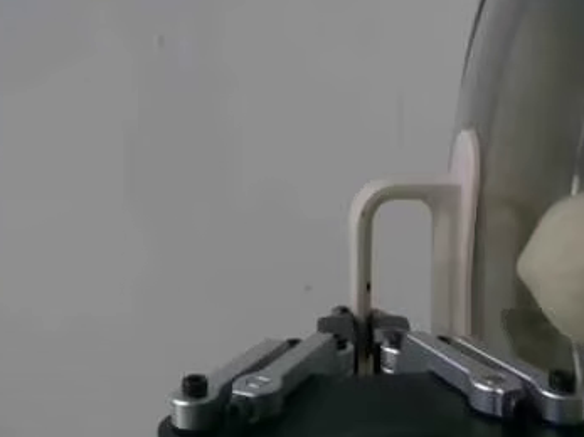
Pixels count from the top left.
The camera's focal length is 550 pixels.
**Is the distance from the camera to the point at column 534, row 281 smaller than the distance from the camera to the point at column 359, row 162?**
yes

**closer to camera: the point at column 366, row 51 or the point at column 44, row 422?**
the point at column 366, row 51

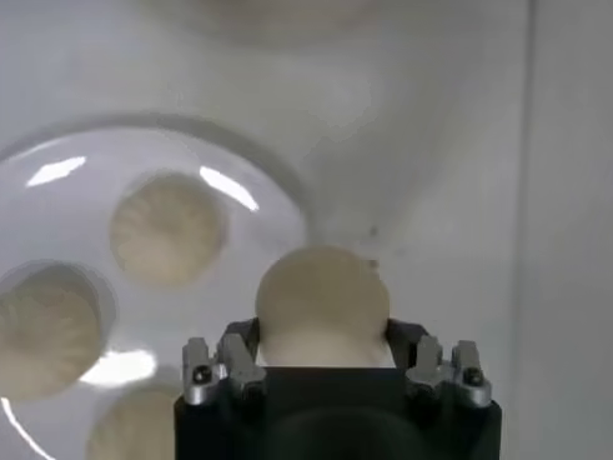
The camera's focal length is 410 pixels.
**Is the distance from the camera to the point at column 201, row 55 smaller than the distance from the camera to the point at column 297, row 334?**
no

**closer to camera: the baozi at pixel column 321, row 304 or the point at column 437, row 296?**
the baozi at pixel column 321, row 304

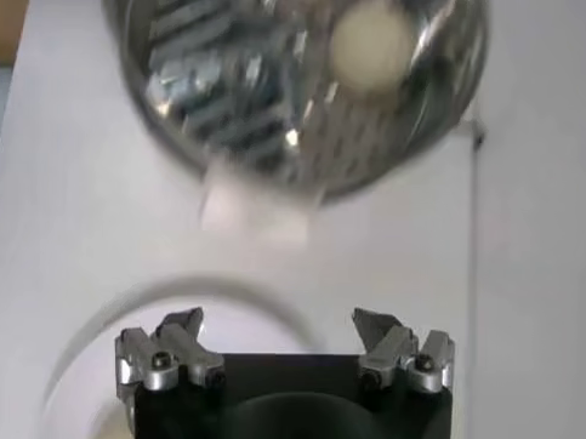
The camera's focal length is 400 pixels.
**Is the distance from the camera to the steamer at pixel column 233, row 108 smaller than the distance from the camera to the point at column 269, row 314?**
yes

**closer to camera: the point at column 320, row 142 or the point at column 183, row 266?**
the point at column 320, row 142

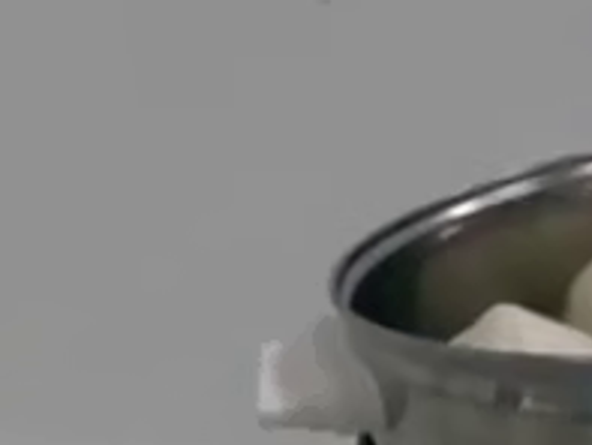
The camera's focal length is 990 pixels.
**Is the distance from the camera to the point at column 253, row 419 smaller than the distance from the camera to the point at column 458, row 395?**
no

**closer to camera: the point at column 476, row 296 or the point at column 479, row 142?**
the point at column 476, row 296

